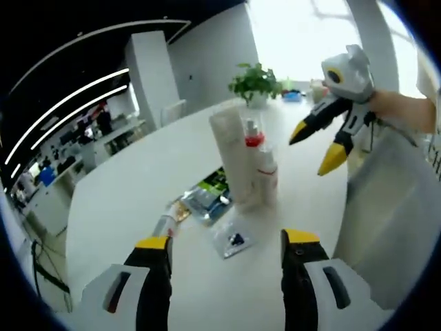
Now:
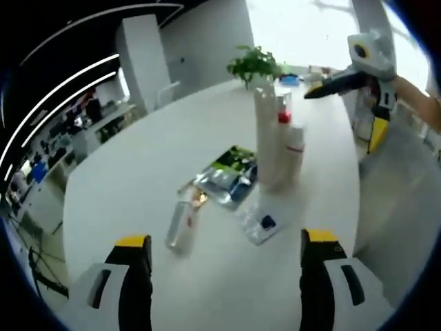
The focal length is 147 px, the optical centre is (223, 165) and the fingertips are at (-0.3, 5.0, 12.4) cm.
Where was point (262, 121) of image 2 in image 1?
[225, 147]
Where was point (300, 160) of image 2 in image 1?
[274, 181]
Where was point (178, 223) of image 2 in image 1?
[159, 233]
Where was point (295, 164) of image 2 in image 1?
[267, 185]
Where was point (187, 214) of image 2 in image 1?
[168, 227]
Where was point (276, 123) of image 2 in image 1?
[245, 147]
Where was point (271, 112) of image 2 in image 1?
[237, 137]
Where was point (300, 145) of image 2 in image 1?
[269, 167]
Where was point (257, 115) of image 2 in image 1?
[218, 141]
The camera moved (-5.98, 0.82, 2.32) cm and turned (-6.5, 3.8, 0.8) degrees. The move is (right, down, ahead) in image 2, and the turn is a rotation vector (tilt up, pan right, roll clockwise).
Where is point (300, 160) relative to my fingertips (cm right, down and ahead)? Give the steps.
Match in image 1: (274, 181)
Lens distortion: too large to triangulate
Depth ≈ 21.7 cm
Right of the camera ≈ 12.6 cm
Down from the camera ≈ -0.8 cm
From the fingertips = (right, down, depth) - fingertips = (12.6, -0.8, 21.7) - (-0.3, 5.0, 12.4) = (12.9, -5.8, 9.3) cm
Between the fingers? no
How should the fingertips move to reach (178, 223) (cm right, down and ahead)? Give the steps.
Match in image 1: (159, 233)
Lens distortion: too large to triangulate
Depth ≈ 20.7 cm
Right of the camera ≈ -7.0 cm
Down from the camera ≈ 9.1 cm
From the fingertips = (right, down, depth) - fingertips = (-7.0, 9.1, 20.7) - (-0.3, 5.0, 12.4) = (-6.7, 4.1, 8.3) cm
Between the fingers? no
